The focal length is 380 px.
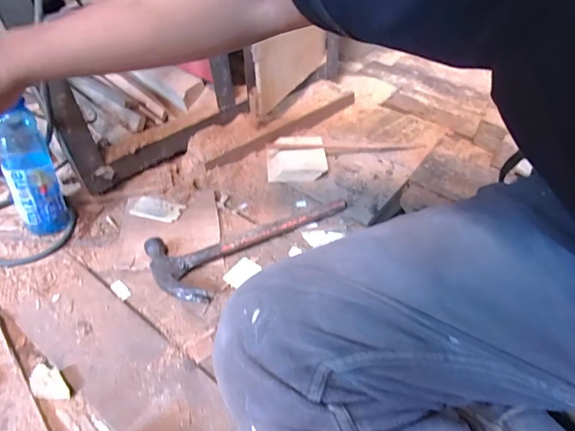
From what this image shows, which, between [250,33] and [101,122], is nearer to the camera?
[250,33]

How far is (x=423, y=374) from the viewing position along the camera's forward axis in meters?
0.269

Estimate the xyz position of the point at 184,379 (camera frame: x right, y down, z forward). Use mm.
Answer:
(-119, 189, 445)

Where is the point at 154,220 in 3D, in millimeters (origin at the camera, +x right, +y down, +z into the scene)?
(-217, 8, 630)

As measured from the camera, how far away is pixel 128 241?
1.951 feet

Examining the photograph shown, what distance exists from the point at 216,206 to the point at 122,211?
0.503 ft

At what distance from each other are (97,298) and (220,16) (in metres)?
0.396

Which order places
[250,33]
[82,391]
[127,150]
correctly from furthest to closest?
[127,150], [82,391], [250,33]

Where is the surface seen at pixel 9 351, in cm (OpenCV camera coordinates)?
(-33.1, 16.2, 46.3)

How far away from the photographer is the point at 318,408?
25.2cm

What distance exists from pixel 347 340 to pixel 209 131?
564 millimetres

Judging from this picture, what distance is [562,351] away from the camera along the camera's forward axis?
0.876 feet

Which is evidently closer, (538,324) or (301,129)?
(538,324)

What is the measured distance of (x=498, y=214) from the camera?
0.339m

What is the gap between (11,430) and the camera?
41.0cm

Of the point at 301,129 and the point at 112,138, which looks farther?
the point at 301,129

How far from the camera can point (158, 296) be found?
1.726 feet

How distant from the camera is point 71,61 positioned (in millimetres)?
334

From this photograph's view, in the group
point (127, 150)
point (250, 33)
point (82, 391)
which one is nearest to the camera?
point (250, 33)

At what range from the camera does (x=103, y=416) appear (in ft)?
1.350

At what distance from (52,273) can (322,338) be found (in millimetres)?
458

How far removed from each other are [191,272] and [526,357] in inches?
16.55

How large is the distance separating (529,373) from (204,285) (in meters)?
0.393
